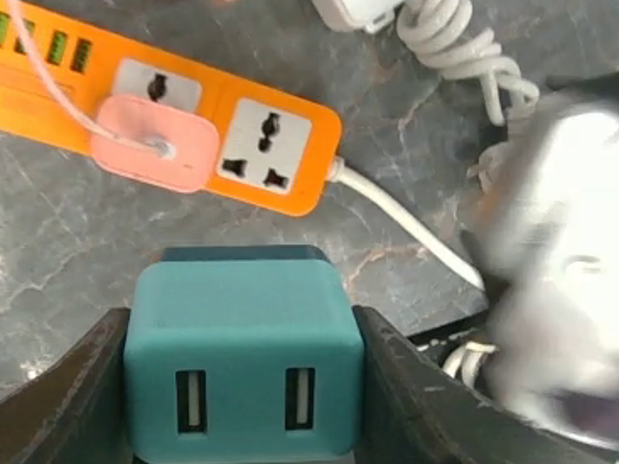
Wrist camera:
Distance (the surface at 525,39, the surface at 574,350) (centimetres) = 24.4
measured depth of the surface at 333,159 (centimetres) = 33.8
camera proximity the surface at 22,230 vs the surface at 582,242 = surface at 582,242
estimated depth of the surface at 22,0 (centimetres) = 29.0
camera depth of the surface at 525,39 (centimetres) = 36.6
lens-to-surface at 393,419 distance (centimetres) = 10.0
